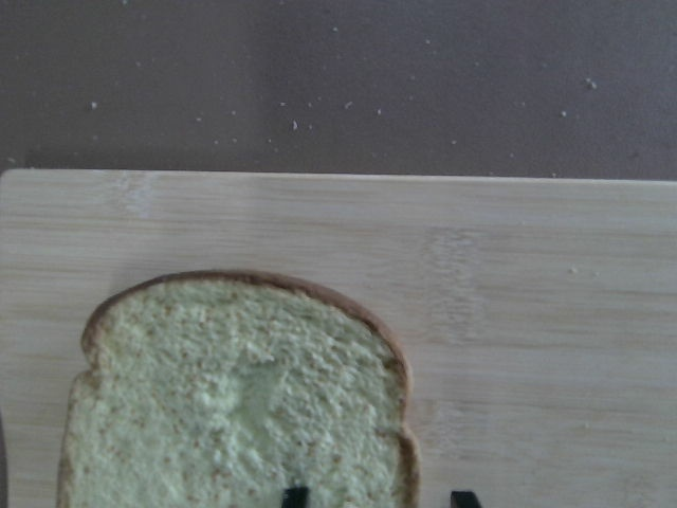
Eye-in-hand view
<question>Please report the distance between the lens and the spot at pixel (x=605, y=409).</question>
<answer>The depth is 162 mm.</answer>
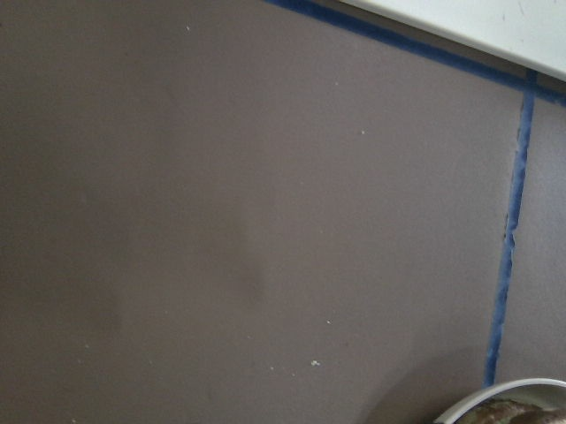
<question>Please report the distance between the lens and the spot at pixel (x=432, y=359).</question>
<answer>The depth is 256 mm.</answer>
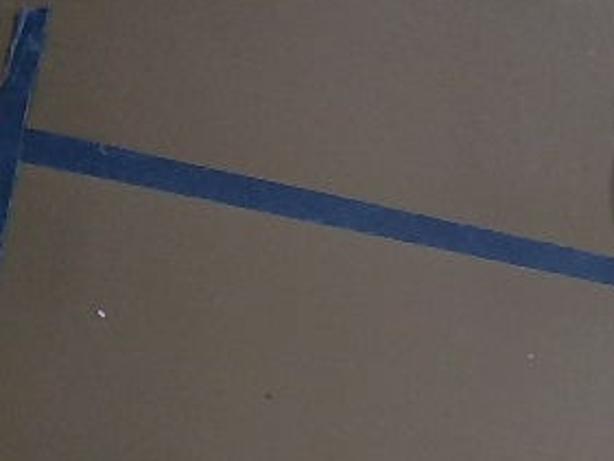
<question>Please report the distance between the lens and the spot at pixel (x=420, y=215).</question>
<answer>The depth is 326 mm.</answer>
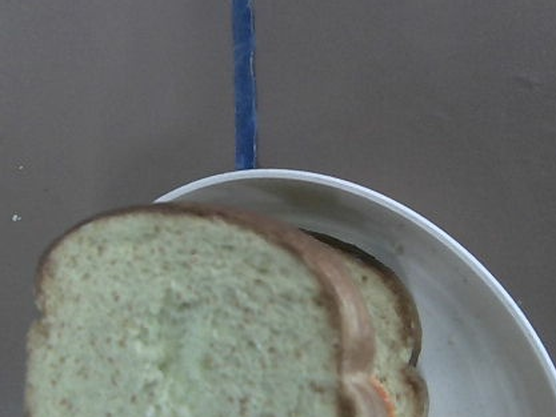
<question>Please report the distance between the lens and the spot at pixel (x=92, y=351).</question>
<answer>The depth is 164 mm.</answer>
